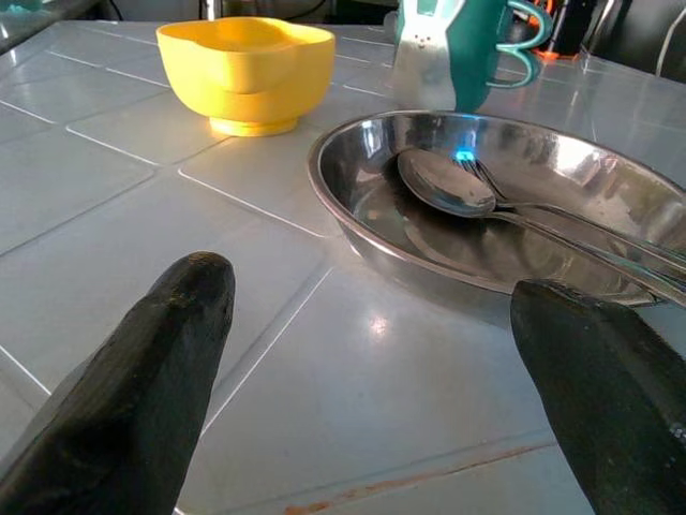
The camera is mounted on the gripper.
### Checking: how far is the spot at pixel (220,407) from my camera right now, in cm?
Approximately 12.2 cm

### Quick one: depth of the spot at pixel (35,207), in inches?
Approximately 7.9 in

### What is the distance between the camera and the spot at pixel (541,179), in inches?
Approximately 9.2 in

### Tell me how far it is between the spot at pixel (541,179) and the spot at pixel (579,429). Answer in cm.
Approximately 18.6 cm

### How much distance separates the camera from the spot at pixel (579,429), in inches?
Approximately 2.9 in

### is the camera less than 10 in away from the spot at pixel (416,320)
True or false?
True

